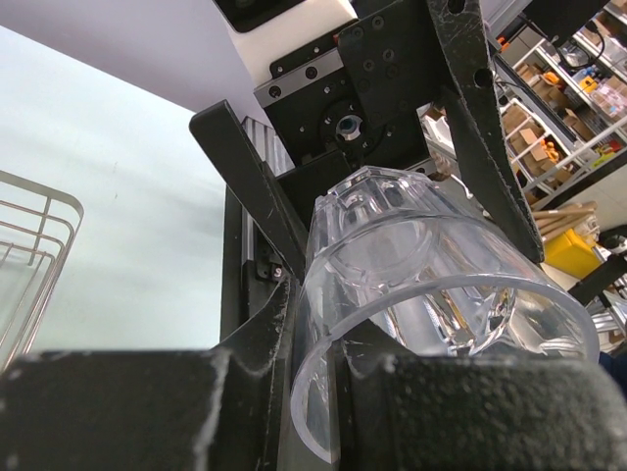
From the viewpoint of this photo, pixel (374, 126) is 20.2 centimetres away.
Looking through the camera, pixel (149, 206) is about 56.1 centimetres away.
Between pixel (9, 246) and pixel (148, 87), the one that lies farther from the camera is pixel (148, 87).
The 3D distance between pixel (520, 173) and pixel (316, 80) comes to 394.4 centimetres.
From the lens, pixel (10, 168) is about 46.9 centimetres away.
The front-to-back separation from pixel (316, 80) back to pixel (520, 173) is 339.9 centimetres.
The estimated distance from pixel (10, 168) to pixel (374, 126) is 49.1 centimetres.
